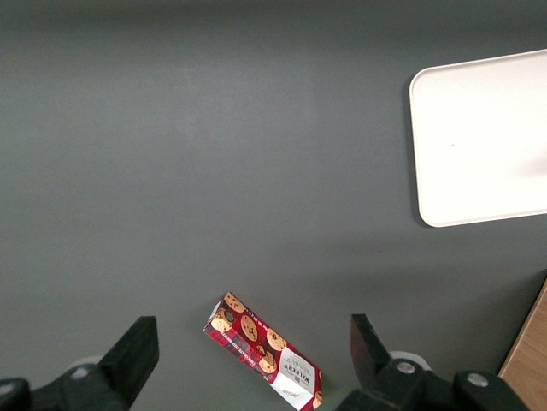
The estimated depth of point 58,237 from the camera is 62.3 centimeters.
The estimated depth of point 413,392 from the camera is 9.1 centimeters.
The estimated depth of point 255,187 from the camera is 59.1 centimeters.
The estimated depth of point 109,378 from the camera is 10.9 centimeters.
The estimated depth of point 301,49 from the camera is 55.4 centimeters.
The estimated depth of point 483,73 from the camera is 54.2 centimeters.
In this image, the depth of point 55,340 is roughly 65.5 centimeters.
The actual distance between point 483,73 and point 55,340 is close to 92.5 centimeters.
